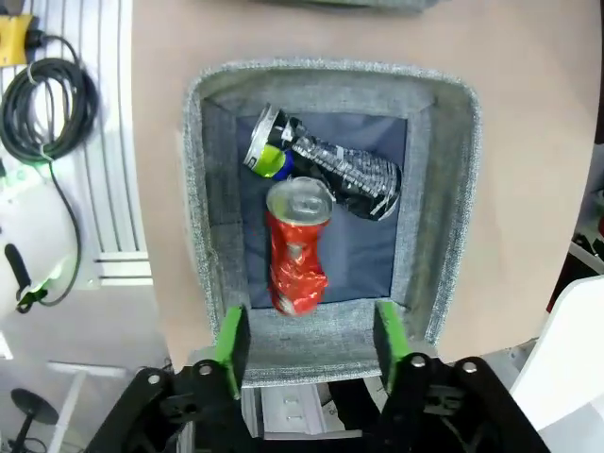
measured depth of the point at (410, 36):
11.0 inches
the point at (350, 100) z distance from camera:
11.3 inches
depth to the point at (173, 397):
3.5 inches
